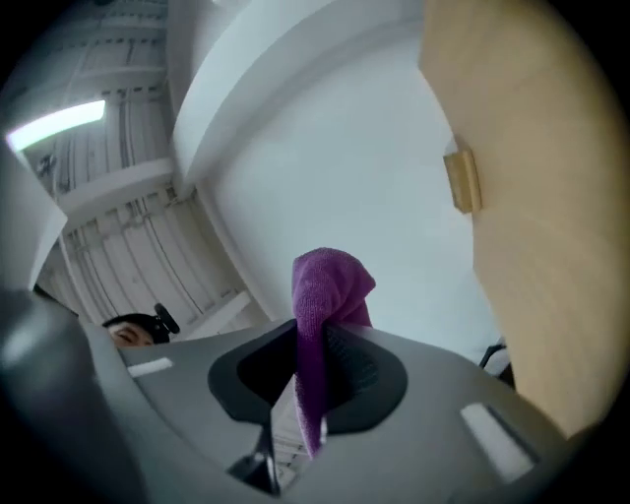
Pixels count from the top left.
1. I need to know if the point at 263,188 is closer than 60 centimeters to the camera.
No.
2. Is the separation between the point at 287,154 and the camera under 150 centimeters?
Yes.
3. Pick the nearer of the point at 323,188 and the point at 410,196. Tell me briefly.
Closer: the point at 410,196
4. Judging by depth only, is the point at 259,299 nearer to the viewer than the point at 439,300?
No.
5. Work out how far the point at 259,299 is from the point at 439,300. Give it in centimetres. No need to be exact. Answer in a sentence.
My estimate is 149 centimeters.
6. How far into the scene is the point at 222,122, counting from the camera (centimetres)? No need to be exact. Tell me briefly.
63 centimeters or so.
